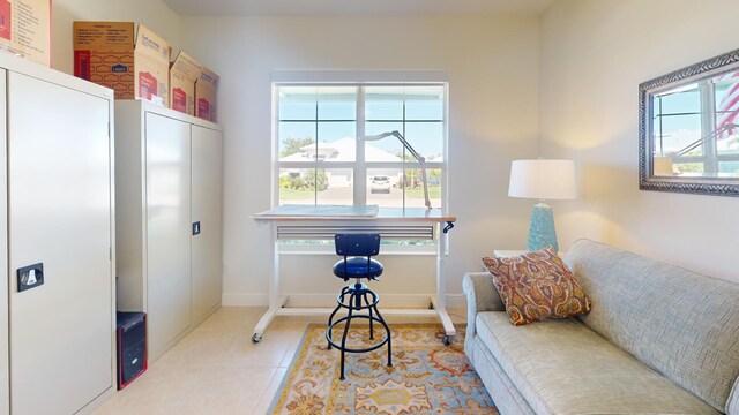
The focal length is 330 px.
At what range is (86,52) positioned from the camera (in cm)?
214

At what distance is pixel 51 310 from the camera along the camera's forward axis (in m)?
1.57

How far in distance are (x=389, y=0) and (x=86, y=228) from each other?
282 cm

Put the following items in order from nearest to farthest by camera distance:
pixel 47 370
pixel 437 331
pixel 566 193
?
1. pixel 47 370
2. pixel 566 193
3. pixel 437 331

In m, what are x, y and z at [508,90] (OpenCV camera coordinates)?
(1.35, -1.14, 3.19)

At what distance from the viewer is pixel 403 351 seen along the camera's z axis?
95.1 inches

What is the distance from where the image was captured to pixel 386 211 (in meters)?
2.86

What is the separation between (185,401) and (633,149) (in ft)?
10.2

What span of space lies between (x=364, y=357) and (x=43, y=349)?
5.66ft

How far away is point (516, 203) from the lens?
324 cm

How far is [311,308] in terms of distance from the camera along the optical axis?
10.3ft

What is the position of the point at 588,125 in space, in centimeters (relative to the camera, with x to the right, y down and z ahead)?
(166, -63, 250)

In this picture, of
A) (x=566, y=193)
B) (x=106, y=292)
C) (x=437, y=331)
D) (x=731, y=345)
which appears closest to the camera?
(x=731, y=345)

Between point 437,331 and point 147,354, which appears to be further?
point 437,331

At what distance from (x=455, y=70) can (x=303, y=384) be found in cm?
296

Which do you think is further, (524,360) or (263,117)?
(263,117)

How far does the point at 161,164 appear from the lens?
2314 millimetres

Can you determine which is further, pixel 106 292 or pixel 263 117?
pixel 263 117

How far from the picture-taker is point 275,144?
333 centimetres

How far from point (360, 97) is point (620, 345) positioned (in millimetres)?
2779

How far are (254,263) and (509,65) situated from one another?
3170 mm

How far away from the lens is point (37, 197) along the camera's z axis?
1492 mm

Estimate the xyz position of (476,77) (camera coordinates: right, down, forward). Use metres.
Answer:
(1.04, -1.26, 3.19)
